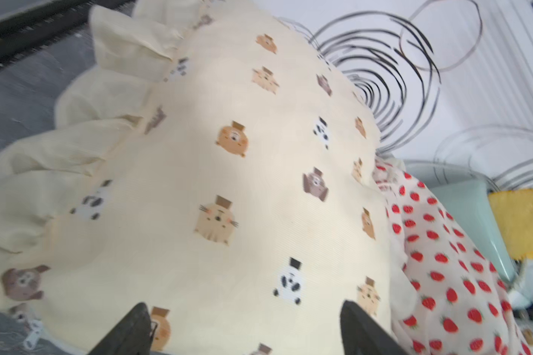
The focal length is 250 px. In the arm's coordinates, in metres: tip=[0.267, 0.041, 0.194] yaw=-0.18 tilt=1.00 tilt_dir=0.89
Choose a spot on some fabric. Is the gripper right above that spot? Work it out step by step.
Fabric: pixel (459, 333)
Going straight down, the gripper lands at: (169, 293)
Offset right in the image ≈ 0.382 m
Offset up in the image ≈ -0.061 m
Image right, in the arm's axes = (cos(yaw), sin(yaw)) = (cos(-0.18), sin(-0.18)) = (0.984, -0.179)
Image up, in the arm's axes = (-sin(yaw), cos(yaw)) = (0.179, 0.984)
Move = offset right × image right + offset up × image up = 0.382 × (0.984, -0.179) + (-0.061) × (0.179, 0.984) = (0.365, -0.128) m
New position = tip + move = (0.267, 0.041) + (0.365, -0.128) = (0.632, -0.087) m
Distance to move = √(0.365² + (-0.128)²) = 0.387 m
Lined up (within 0.02 m)? 0.387 ≥ 0.02, so no
